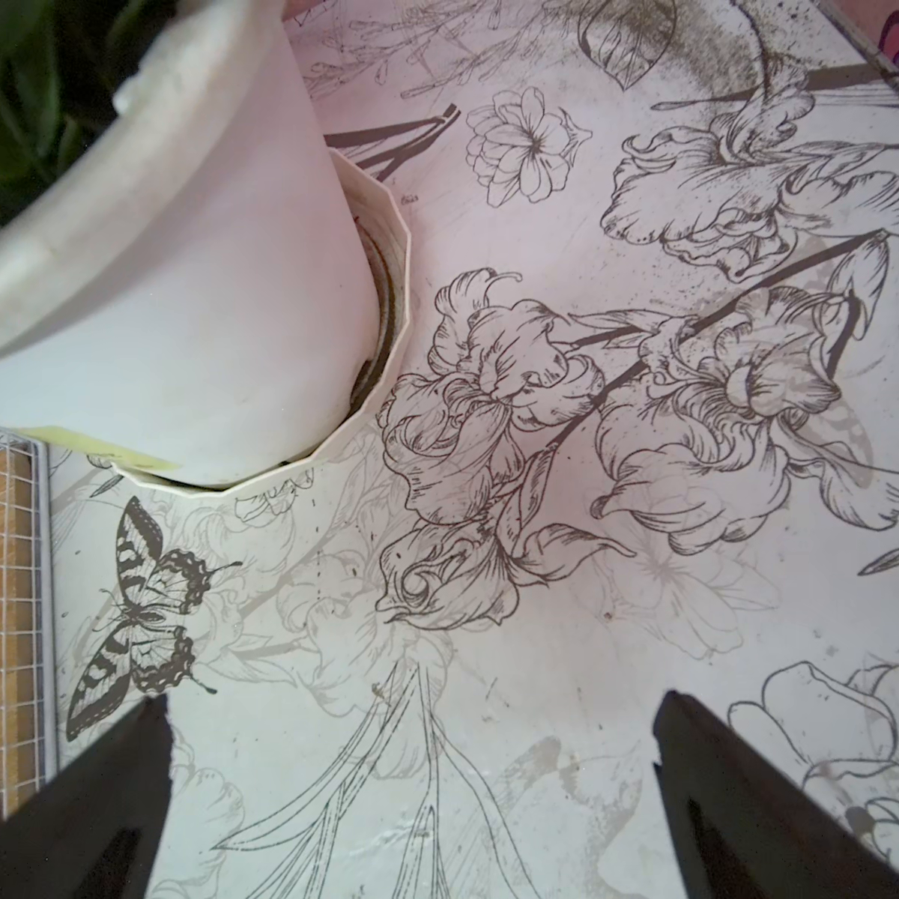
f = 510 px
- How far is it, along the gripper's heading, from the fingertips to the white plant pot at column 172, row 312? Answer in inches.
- 2.0 inches
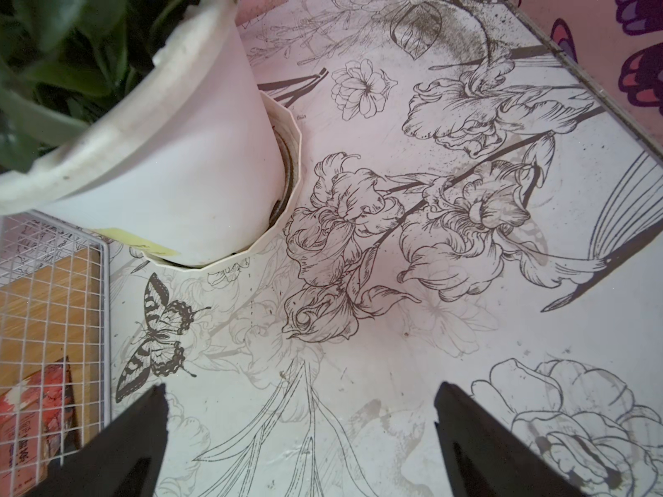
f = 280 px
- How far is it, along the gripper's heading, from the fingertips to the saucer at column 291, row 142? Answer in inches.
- 7.3 inches
